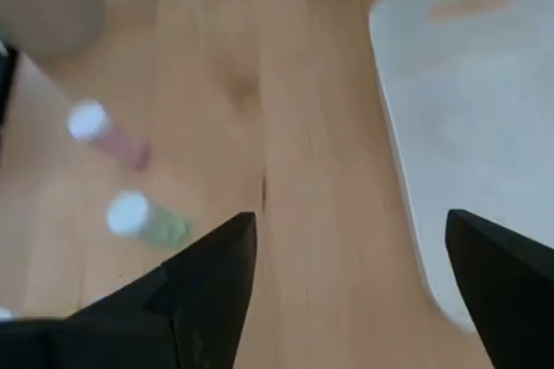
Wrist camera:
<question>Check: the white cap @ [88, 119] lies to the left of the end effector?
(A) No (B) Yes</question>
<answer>B</answer>
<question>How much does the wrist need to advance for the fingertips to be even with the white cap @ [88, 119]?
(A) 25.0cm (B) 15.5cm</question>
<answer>B</answer>
